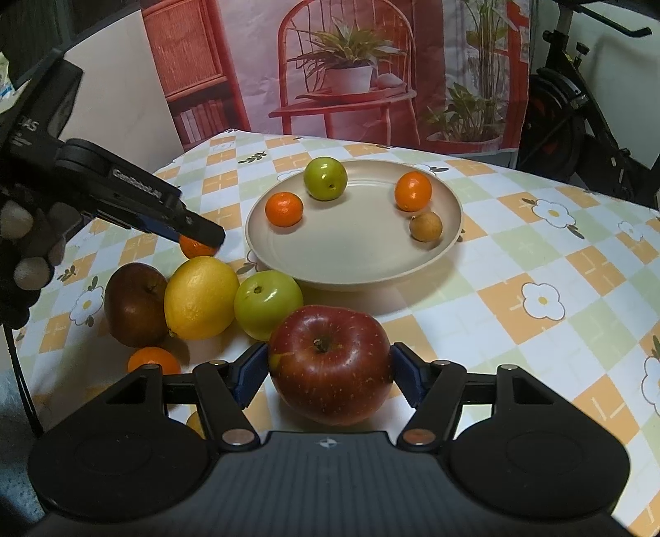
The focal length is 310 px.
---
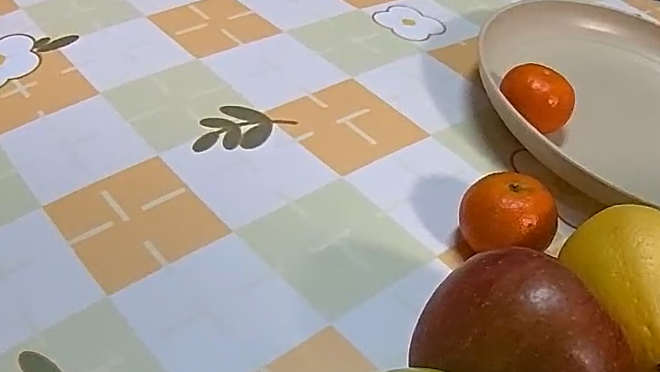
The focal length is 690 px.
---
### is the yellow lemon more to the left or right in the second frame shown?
right

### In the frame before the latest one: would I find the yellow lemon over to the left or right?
left

